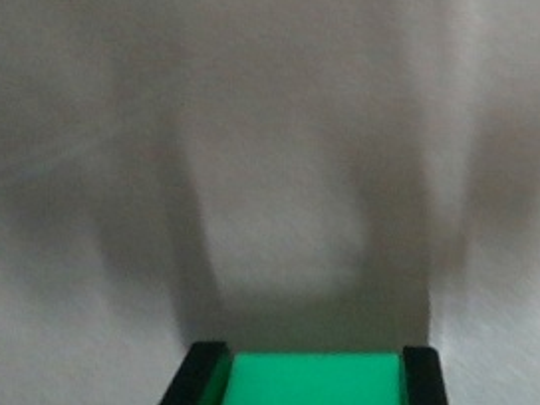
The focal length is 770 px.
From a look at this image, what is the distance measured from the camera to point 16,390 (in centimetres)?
18.3

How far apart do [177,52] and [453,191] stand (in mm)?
61

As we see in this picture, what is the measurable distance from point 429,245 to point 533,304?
0.085ft

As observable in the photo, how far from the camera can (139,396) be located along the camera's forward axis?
0.180 m

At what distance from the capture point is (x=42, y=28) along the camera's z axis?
0.500 feet

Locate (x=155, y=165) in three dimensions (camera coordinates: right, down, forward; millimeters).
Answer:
(-23, -8, 159)

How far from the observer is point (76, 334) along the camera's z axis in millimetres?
176

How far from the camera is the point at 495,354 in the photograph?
0.164 meters

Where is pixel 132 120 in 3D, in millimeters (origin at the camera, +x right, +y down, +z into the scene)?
(-27, -17, 157)

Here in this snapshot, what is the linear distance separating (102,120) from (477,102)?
7.4 cm

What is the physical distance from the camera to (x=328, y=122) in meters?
0.151

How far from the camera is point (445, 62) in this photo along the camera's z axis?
0.144 meters

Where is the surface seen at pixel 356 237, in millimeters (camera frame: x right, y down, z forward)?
(18, 7, 159)

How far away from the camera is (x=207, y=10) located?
0.147 meters

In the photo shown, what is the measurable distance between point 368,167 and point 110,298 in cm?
6.3

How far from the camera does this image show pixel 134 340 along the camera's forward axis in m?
0.175

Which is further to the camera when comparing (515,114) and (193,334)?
(193,334)

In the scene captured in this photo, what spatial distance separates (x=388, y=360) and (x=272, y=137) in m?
0.051

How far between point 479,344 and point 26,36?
112 mm
